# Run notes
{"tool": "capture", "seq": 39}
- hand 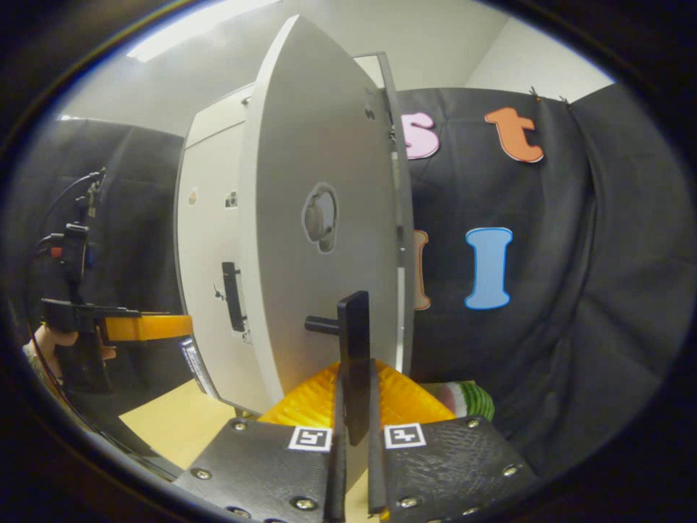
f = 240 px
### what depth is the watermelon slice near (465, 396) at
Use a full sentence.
The distance from the camera to the watermelon slice near (465, 396) comes out to 28.2 cm.

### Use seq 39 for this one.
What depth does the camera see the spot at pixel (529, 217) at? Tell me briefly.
The depth of the spot at pixel (529, 217) is 34.3 cm.

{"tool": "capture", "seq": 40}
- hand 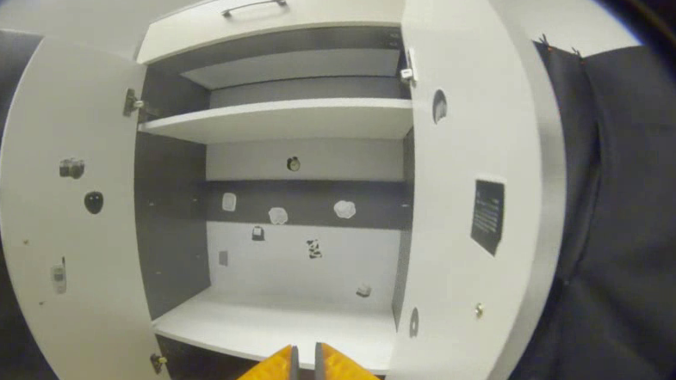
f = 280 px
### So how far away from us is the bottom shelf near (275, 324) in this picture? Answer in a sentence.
The photo places the bottom shelf near (275, 324) at a depth of 48.5 cm.

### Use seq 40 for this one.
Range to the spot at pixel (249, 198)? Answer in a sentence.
In camera coordinates, the spot at pixel (249, 198) has a depth of 60.9 cm.

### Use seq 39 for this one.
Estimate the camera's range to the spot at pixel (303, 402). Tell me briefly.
The depth of the spot at pixel (303, 402) is 8.9 cm.

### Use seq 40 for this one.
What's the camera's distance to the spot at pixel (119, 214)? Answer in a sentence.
The spot at pixel (119, 214) appears at a camera distance of 34.6 cm.

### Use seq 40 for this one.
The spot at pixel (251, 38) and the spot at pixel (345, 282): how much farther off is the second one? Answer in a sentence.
Taking the spot at pixel (251, 38) as the reference, the spot at pixel (345, 282) is farther away by 23.3 cm.

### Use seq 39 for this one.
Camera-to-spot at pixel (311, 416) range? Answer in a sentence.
The spot at pixel (311, 416) appears at a camera distance of 7.7 cm.

